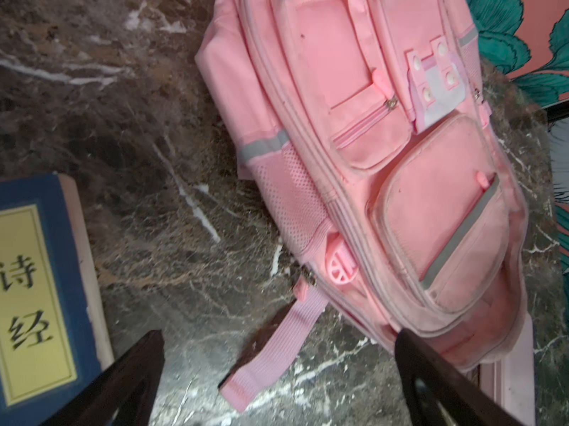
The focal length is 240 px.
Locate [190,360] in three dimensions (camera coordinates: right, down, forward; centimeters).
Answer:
(-6.9, 10.0, 17.5)

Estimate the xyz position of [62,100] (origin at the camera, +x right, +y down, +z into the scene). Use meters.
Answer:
(-0.146, -0.069, 0.150)

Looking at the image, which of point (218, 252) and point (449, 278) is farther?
point (449, 278)

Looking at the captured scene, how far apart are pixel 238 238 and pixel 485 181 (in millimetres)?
303

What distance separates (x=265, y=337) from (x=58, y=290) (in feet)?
0.469

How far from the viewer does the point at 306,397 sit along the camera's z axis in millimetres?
217

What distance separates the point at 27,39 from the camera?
0.472ft

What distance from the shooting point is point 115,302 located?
0.156 meters

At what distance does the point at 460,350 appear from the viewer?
9.95 inches

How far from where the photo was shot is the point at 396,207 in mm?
217

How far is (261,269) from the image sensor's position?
0.677 ft

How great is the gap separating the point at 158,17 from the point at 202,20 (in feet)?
0.117

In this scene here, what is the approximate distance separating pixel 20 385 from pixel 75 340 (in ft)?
0.093

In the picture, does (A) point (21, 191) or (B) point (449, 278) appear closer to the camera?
(A) point (21, 191)

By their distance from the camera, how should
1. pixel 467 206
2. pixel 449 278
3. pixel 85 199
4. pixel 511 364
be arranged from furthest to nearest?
pixel 511 364 → pixel 467 206 → pixel 449 278 → pixel 85 199

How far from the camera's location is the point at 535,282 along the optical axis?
46.6 centimetres

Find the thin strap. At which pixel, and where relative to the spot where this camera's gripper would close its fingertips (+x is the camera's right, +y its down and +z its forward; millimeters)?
(275,343), offset (-4, 49, 98)

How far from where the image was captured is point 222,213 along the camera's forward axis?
0.194 m
